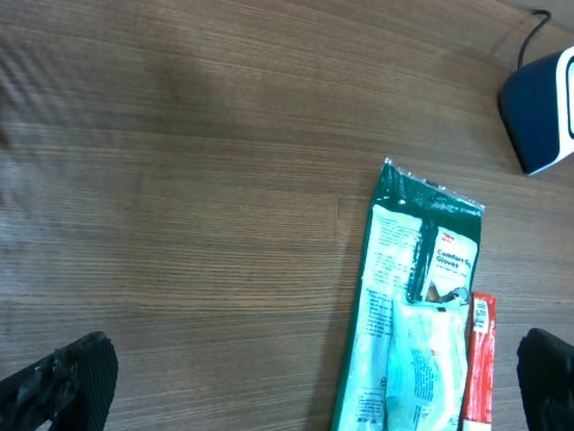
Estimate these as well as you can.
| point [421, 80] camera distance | 0.406m. |
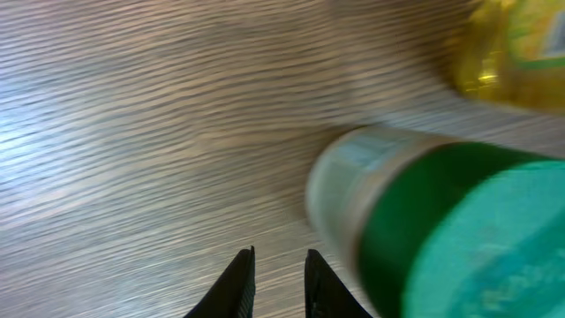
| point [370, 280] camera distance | 0.084m. |
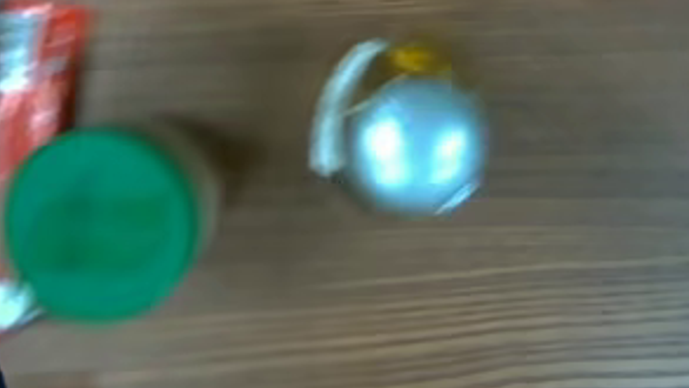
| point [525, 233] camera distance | 0.350m. |
